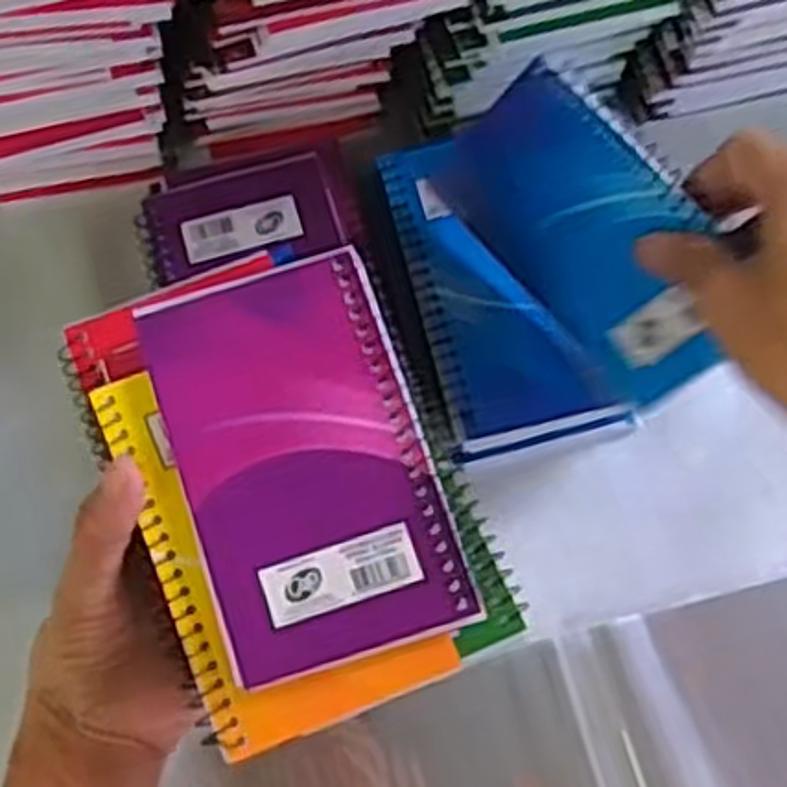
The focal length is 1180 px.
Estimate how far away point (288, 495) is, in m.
0.39
